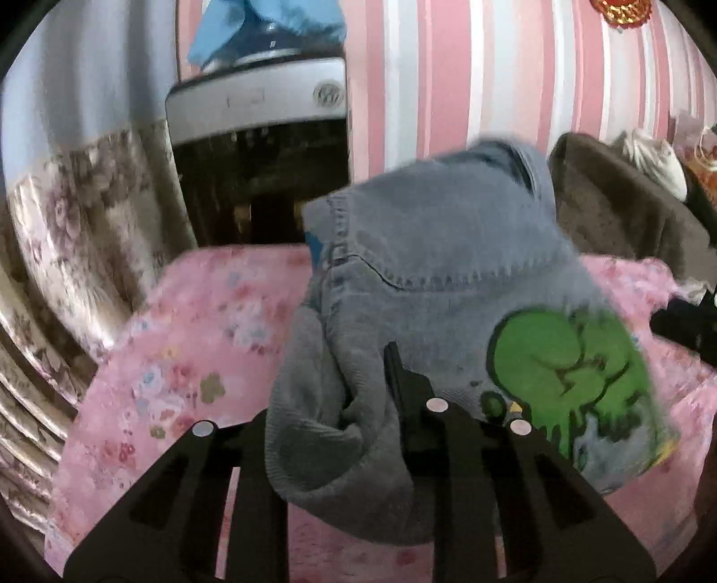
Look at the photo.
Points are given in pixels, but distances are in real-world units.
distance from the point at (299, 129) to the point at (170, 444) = 46.5 centimetres
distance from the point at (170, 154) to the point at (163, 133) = 6.9 centimetres
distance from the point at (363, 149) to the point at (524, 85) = 54.0 centimetres
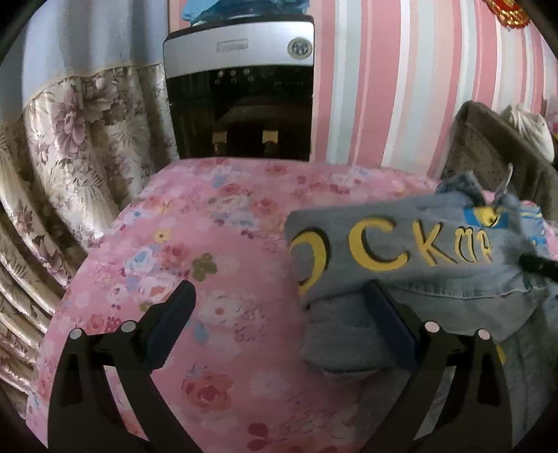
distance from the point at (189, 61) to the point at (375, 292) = 53.4 centimetres
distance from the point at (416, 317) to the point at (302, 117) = 48.1 centimetres
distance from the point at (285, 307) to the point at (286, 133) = 45.0 centimetres
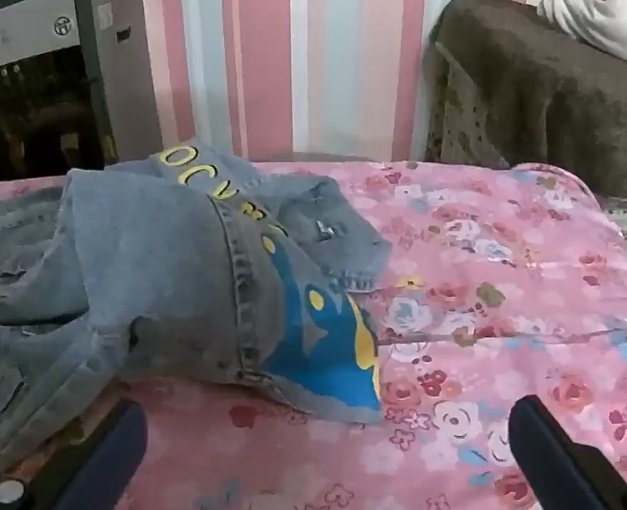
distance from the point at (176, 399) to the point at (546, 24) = 82.9 centimetres
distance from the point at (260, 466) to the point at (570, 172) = 54.4 centimetres
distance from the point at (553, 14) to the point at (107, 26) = 80.6 centimetres
